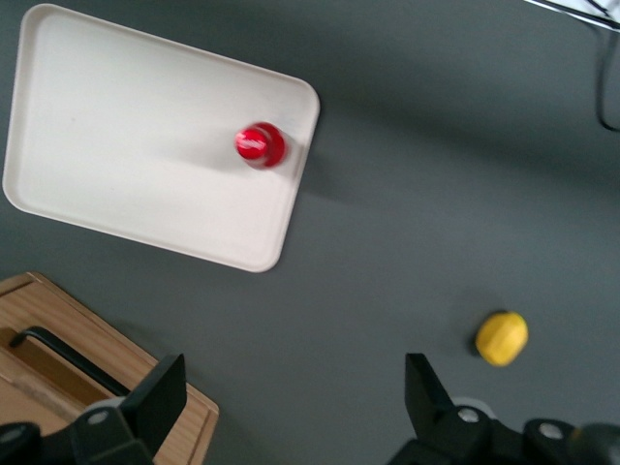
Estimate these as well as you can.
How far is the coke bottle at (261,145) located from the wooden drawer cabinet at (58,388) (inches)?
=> 13.6 inches.
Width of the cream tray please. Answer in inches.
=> 10.6 inches.
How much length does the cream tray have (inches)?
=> 15.3 inches.
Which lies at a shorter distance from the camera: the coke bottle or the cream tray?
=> The coke bottle.
